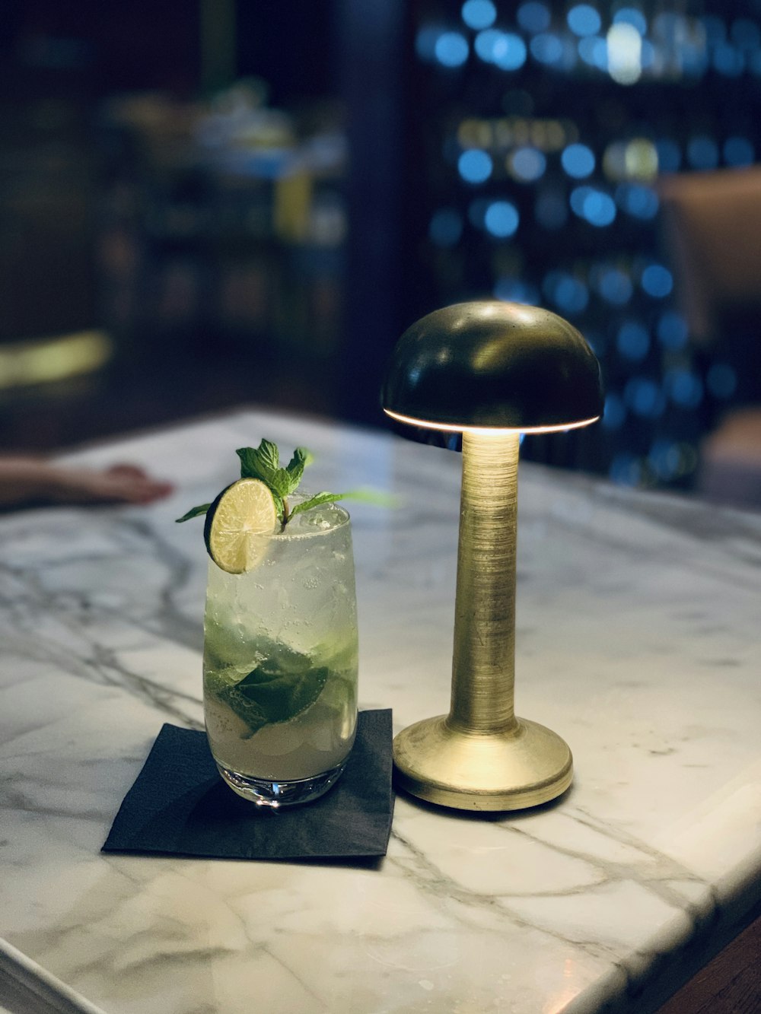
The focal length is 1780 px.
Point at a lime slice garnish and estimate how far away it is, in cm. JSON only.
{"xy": [240, 526], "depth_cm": 81.3}
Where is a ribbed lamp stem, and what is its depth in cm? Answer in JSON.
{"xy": [486, 586], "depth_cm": 85.5}
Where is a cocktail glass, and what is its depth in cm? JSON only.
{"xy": [283, 662], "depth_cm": 81.9}
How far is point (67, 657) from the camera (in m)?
1.03
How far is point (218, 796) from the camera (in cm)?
86.7
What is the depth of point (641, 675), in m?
1.01
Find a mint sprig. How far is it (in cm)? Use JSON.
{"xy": [286, 483], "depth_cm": 83.3}
